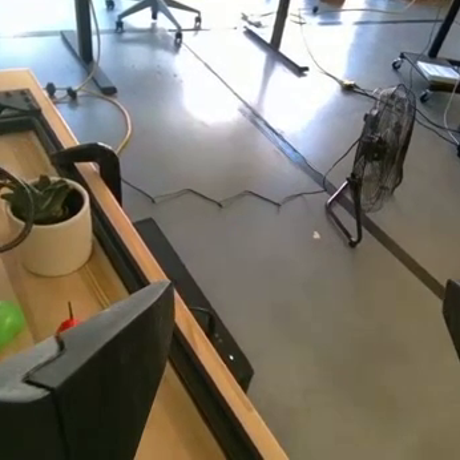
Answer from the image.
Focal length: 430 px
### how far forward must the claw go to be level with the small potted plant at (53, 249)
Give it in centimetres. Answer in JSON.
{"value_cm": 29.0}

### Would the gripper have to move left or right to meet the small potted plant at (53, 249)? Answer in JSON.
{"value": "left"}

